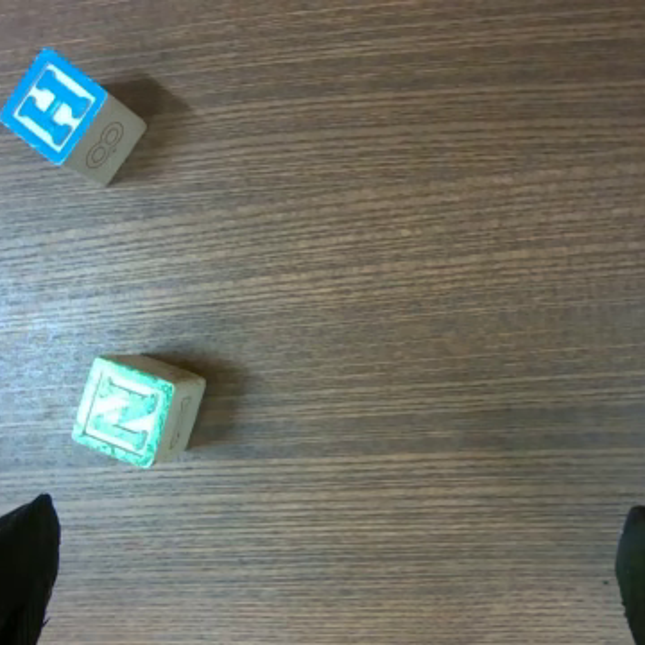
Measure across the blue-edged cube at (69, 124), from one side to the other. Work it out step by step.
Actual span ~ 2.9 cm
Edge pixels: (45, 155), (99, 86)
Apparent span = sqrt((99 - 45)**2 + (155 - 86)**2) = 88 px
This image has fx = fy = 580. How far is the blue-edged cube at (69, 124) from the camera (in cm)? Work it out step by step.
Distance from the camera = focal length * actual span / apparent span = 580 * 2.9 / 88 = 19.1 cm
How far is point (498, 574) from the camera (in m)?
0.201
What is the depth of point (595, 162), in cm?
20.0
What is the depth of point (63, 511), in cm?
22.2
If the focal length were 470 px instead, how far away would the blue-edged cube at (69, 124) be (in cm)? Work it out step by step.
Distance from the camera = focal length * actual span / apparent span = 470 * 2.9 / 88 = 15.5 cm
